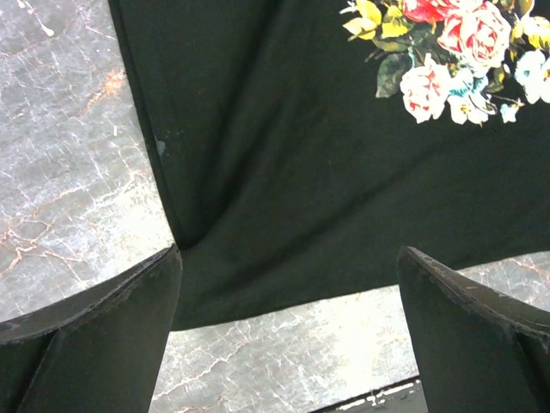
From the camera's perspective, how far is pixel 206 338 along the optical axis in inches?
13.22

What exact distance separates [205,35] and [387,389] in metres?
0.375

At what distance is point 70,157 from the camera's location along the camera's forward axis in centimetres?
30.1

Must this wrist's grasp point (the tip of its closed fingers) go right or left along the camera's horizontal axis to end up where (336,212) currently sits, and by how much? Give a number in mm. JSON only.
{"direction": "right", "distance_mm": 51}

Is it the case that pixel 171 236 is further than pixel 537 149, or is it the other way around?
pixel 537 149

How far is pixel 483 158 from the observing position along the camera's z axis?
0.362 m

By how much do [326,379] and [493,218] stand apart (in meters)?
0.235

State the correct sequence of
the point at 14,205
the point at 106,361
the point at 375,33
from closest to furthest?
the point at 106,361 → the point at 14,205 → the point at 375,33

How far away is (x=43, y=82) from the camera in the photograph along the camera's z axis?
29.1cm

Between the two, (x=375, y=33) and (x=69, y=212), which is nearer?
(x=69, y=212)

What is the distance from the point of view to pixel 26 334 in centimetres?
6.9

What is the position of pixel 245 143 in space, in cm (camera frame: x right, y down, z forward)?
(-2.5, -5.3, 31.5)

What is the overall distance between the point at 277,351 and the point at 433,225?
0.638 feet

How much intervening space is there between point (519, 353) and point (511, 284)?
15.26 inches

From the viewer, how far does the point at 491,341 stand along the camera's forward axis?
76mm

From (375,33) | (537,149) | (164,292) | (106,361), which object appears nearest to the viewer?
(106,361)

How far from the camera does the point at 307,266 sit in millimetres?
340

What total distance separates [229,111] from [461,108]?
223mm

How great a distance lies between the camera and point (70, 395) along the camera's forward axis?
7.6 cm

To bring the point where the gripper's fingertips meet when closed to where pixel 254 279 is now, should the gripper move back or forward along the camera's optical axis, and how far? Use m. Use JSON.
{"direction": "forward", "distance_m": 0.182}

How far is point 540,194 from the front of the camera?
14.90 inches

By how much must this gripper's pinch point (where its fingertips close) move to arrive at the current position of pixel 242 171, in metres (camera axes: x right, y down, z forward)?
(-0.033, -0.049, 0.170)

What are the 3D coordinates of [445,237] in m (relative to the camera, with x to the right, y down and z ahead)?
(0.171, 0.031, 0.364)

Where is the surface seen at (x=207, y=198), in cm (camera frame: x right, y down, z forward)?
(-5.7, -0.7, 31.8)

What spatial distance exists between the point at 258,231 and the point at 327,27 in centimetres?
18.8

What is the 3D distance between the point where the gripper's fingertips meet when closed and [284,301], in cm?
20.3

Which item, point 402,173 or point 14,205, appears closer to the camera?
point 14,205
